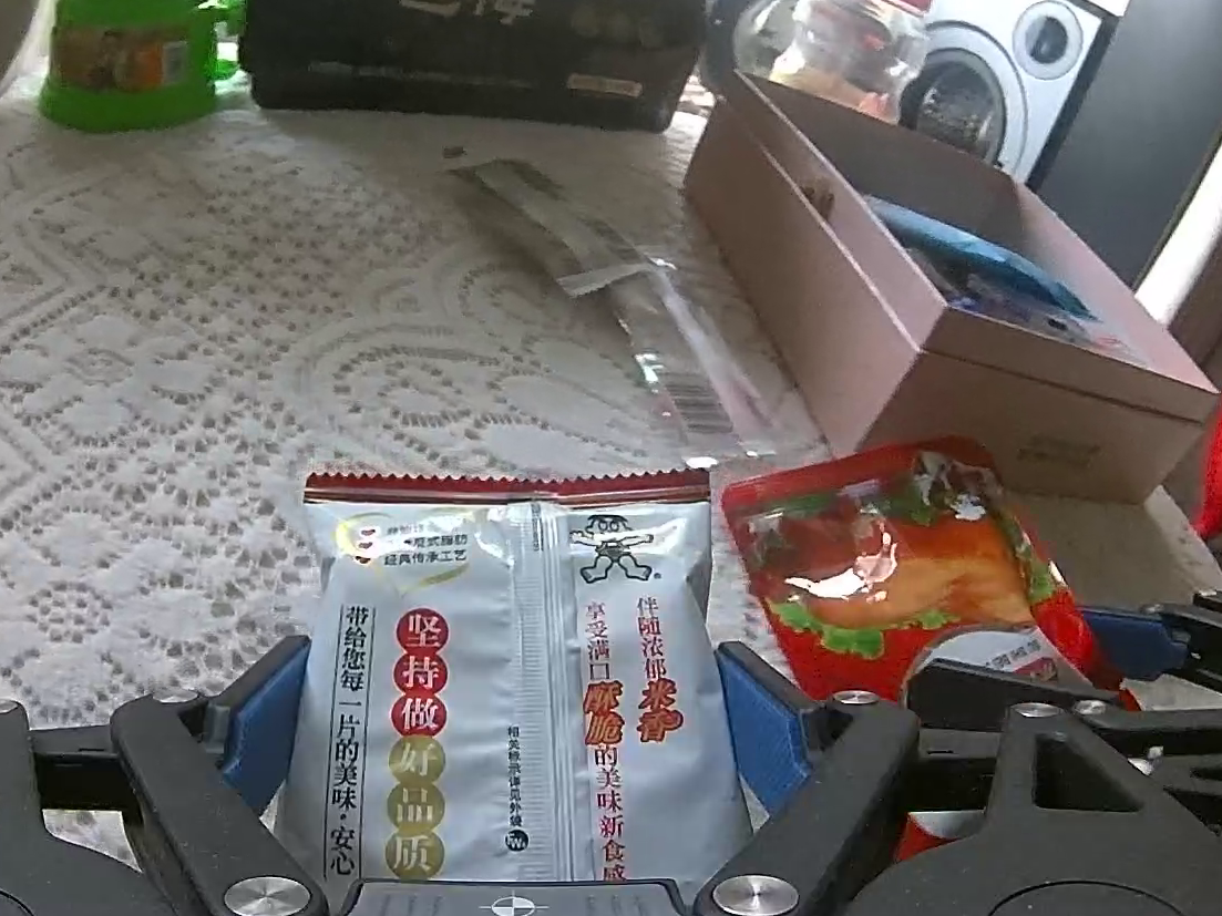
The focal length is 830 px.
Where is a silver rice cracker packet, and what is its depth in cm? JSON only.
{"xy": [510, 707], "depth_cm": 12.9}
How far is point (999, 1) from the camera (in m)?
1.412
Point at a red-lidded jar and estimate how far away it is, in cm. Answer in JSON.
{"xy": [854, 52], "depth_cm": 40.0}
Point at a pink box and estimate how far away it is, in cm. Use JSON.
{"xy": [885, 362], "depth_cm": 24.0}
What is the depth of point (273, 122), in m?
0.336
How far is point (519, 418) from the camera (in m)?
0.237
